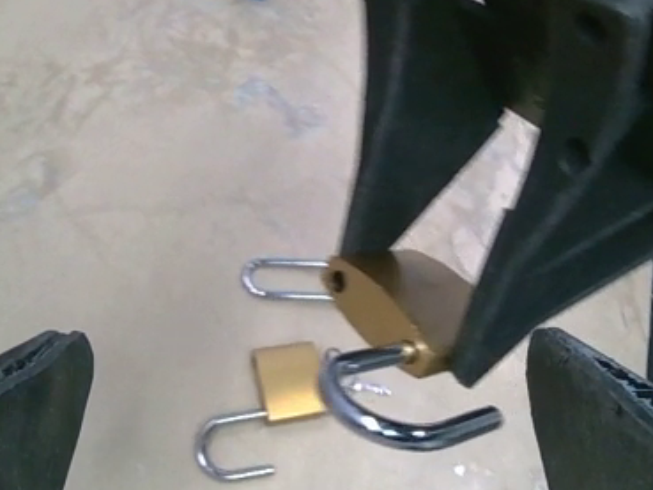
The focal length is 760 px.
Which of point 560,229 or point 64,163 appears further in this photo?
point 64,163

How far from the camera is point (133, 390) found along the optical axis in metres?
0.36

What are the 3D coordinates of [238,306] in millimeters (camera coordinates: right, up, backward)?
(-45, -32, -395)

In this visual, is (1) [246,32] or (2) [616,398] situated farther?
(1) [246,32]

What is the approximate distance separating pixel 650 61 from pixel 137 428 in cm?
27.4

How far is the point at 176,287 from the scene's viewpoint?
0.39 metres

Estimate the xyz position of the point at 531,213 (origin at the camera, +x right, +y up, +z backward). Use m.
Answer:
(0.051, 0.008, -0.186)

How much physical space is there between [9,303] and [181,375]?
88 mm

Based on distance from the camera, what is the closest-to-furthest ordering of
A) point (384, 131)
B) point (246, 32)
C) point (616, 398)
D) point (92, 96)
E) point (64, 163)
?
point (616, 398) < point (384, 131) < point (64, 163) < point (92, 96) < point (246, 32)

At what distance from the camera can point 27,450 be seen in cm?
12.1

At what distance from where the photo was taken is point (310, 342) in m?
0.39

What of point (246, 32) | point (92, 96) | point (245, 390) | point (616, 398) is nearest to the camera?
point (616, 398)

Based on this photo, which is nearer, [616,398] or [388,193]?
[616,398]

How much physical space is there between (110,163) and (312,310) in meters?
0.14

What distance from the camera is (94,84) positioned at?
450 millimetres

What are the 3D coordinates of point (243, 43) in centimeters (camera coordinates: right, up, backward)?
(-5.5, 13.4, -50.0)

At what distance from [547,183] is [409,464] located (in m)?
0.23

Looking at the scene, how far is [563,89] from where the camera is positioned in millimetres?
166

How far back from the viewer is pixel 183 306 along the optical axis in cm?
38.7

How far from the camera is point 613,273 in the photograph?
8.45 inches

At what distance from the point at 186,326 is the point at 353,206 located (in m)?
0.17

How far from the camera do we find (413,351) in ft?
0.70
